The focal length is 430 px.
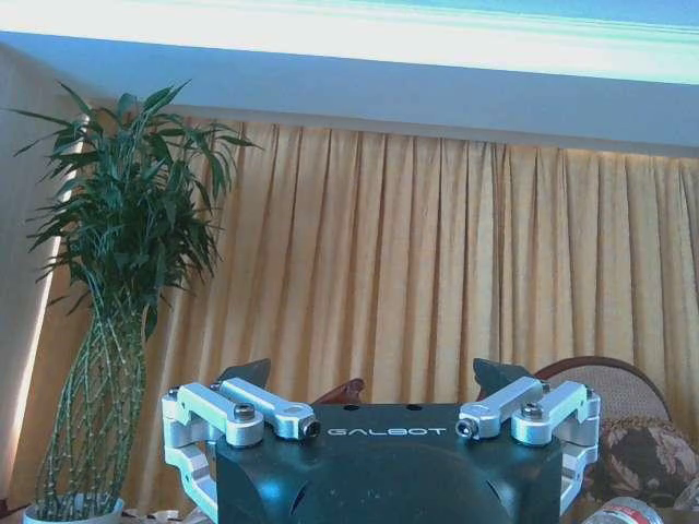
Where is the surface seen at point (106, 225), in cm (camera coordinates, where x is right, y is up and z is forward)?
(-95.4, 16.4, 167.0)

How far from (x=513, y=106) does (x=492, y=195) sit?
0.566 metres

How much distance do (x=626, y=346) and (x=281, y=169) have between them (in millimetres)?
2245

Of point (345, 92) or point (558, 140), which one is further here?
point (558, 140)

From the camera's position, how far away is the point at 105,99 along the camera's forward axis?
94.46 inches

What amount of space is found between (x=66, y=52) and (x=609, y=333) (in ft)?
10.383

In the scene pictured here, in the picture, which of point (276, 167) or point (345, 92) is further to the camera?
point (276, 167)

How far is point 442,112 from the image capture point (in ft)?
7.395

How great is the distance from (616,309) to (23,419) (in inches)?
131.67

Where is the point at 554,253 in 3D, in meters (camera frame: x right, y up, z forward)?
(1.208, 0.081, 2.547)

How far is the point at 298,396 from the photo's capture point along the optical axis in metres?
2.323

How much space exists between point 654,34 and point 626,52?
5.27 inches

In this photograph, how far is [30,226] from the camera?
88.63 inches

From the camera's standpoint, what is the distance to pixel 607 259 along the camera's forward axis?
2.532 meters

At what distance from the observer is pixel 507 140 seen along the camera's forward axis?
2599 mm

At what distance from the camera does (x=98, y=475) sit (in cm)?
176.7

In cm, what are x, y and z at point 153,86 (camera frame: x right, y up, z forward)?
(-103.2, 94.4, 223.2)

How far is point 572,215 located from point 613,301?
557 mm

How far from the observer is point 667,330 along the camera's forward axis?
246.3 centimetres

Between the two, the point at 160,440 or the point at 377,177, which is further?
the point at 377,177

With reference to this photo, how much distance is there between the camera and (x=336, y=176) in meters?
2.598
